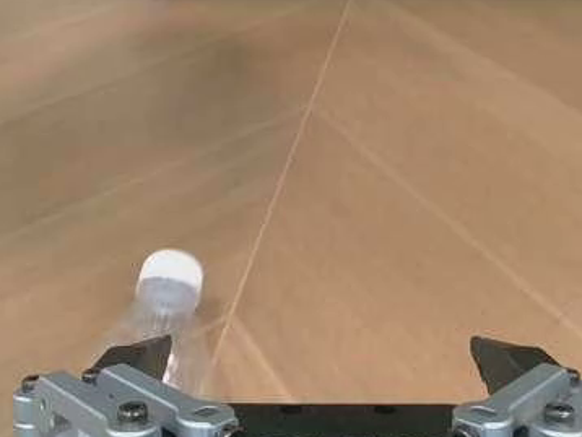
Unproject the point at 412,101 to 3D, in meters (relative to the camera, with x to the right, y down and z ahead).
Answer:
(0.089, -0.086, 0.468)

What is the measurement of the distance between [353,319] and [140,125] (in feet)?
0.79

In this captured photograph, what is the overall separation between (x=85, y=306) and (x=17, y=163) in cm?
15.9

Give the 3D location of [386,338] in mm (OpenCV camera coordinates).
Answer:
(49, 62, 331)

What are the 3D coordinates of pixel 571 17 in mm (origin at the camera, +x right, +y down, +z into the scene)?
(234, -168, 525)

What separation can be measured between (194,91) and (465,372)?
308 mm

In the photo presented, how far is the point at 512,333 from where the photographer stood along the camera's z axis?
12.79 inches

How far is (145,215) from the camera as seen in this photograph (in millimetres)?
414

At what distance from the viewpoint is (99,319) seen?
1.178 ft

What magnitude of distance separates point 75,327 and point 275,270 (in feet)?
0.38

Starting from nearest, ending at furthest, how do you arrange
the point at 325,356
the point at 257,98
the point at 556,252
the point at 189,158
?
the point at 325,356
the point at 556,252
the point at 189,158
the point at 257,98

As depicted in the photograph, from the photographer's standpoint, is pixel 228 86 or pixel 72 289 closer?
pixel 72 289

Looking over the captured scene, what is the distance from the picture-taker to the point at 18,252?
0.40 metres

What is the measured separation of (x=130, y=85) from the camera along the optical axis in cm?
52.4

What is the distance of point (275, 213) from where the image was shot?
15.88 inches

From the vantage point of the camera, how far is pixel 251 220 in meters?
0.40

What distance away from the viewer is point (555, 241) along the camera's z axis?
364mm

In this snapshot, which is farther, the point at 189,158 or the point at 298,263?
the point at 189,158

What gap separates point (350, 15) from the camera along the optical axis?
565 millimetres

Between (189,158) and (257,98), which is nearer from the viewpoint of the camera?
(189,158)

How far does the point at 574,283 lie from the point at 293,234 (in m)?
0.16

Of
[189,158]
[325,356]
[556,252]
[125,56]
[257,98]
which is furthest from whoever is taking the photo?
[125,56]

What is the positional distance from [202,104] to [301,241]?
0.17 metres
